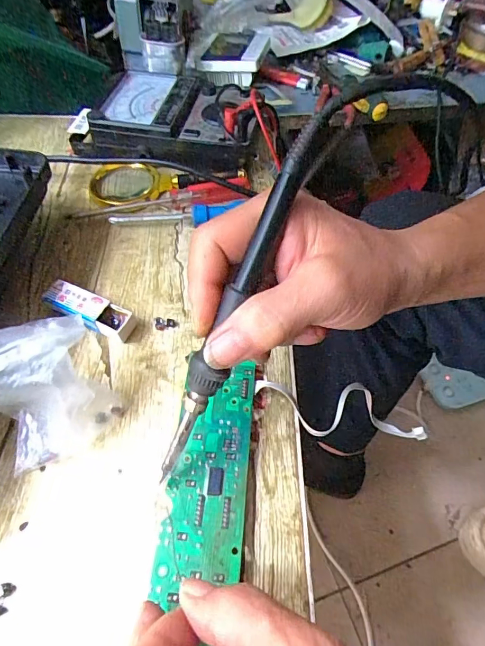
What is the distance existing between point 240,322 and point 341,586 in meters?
0.600

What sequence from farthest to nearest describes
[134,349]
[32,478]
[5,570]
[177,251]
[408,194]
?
[408,194], [177,251], [134,349], [32,478], [5,570]

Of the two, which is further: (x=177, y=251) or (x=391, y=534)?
(x=391, y=534)

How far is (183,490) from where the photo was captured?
237 mm

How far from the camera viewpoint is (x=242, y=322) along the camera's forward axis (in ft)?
0.619

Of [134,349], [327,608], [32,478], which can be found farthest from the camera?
[327,608]

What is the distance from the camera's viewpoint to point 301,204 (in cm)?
20.1

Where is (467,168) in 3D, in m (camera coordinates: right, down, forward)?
(0.469, -0.322, 0.845)

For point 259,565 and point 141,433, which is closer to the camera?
point 259,565

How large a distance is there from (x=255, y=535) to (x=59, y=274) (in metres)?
0.255

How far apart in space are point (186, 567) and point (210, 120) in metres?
0.398

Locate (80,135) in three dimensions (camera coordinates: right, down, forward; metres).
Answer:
(-0.171, -0.199, 0.433)

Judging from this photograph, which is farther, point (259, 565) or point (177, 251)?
point (177, 251)

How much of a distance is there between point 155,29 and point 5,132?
0.210m

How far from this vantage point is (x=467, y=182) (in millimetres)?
874

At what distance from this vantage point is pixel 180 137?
15.85 inches

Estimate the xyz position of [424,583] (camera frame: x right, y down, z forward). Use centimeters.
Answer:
(28.2, 40.3, 62.9)

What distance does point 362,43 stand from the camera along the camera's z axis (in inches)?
24.94

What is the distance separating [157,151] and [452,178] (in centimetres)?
70.8

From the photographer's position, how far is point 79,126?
438 mm

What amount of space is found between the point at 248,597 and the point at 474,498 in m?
0.716

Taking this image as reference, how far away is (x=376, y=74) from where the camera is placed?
620 millimetres

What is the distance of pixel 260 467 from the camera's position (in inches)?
10.08
